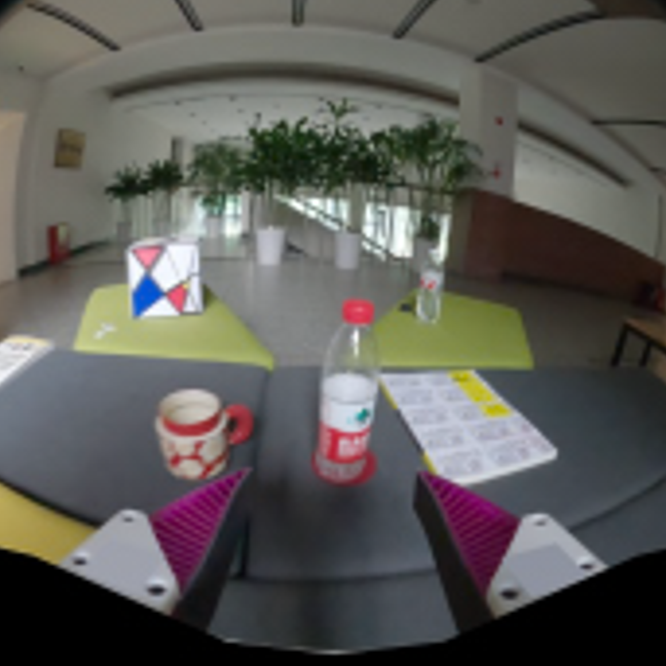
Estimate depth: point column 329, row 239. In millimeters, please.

Somewhere near 5254 millimeters.

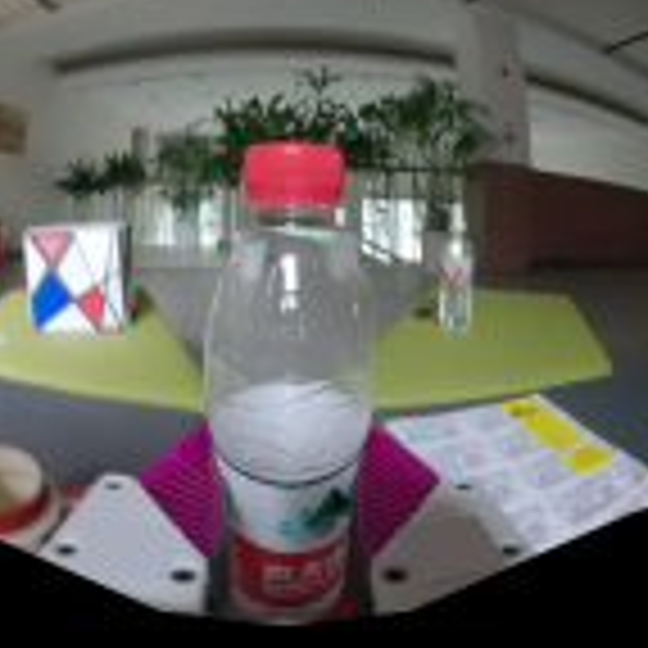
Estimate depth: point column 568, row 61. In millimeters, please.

Somewhere near 3948 millimeters.

